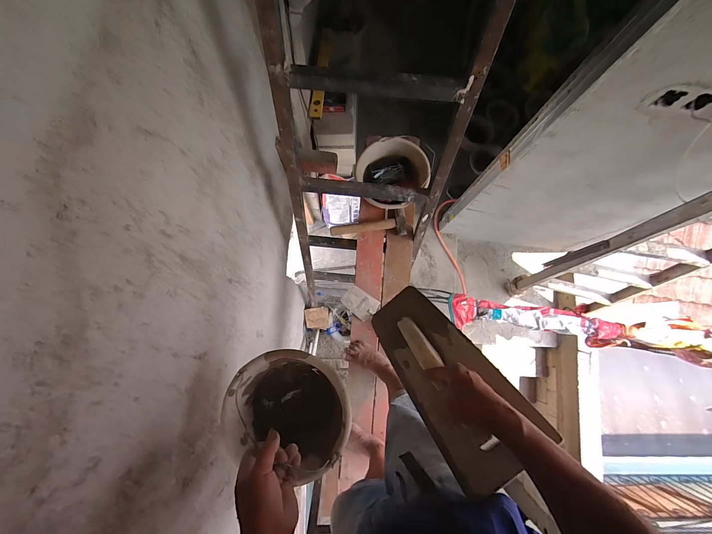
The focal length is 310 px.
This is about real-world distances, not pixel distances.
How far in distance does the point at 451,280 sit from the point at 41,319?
228.4 centimetres

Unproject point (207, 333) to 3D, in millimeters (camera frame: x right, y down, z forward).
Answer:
(-329, 148, 682)

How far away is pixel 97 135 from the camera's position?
0.368 meters

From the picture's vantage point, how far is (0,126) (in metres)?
0.265

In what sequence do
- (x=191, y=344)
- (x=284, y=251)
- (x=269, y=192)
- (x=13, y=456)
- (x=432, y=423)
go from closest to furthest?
(x=13, y=456), (x=432, y=423), (x=191, y=344), (x=269, y=192), (x=284, y=251)

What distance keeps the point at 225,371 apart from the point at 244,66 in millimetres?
782

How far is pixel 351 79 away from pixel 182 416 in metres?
0.769

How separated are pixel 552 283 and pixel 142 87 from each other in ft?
7.908

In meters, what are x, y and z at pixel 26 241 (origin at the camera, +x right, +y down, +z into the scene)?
(-0.317, -0.024, 0.295)

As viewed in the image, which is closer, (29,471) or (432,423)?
(29,471)

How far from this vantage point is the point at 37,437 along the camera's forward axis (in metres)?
0.322

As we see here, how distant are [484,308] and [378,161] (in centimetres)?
119.8

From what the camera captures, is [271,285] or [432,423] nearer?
[432,423]

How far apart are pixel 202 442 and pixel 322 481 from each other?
2.860ft

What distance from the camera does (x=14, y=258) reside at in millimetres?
286

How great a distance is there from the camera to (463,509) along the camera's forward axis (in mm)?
400

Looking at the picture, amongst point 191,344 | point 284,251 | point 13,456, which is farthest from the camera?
point 284,251

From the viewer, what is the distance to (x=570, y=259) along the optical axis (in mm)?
1834

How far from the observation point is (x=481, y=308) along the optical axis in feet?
6.104

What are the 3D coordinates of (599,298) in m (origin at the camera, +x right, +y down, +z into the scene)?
(1.654, 0.215, 2.089)

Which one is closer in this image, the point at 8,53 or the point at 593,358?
the point at 8,53

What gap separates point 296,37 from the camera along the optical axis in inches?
42.76

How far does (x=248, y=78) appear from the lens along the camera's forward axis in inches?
31.88
